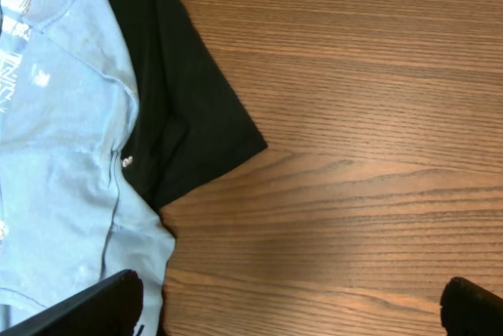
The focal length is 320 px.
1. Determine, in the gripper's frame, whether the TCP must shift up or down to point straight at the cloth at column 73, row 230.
down
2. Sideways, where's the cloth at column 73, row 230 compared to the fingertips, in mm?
left: 187
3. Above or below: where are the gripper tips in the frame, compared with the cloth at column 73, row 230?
below
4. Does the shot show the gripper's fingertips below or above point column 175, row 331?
above
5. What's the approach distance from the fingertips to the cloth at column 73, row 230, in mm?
148
